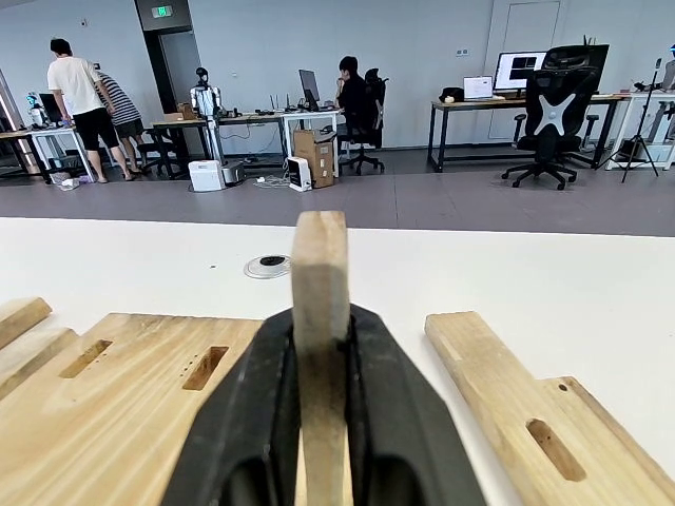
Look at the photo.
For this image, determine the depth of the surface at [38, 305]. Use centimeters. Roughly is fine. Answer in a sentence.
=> The surface at [38, 305] lies at roughly 27 cm from the camera.
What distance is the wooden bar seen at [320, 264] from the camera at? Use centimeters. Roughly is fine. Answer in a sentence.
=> The camera sees the wooden bar seen at [320, 264] at a depth of 7 cm.
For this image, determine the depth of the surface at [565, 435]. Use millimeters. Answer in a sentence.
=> Measured from the camera, the surface at [565, 435] is 146 mm away.
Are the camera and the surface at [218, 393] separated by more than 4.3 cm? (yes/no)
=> Yes.
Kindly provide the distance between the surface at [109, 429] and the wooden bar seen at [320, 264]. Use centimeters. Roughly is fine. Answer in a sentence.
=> distance from the surface at [109, 429] to the wooden bar seen at [320, 264] is roughly 15 cm
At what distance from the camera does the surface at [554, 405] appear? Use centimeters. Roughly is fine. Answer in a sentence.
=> The surface at [554, 405] sits 16 cm from the camera.
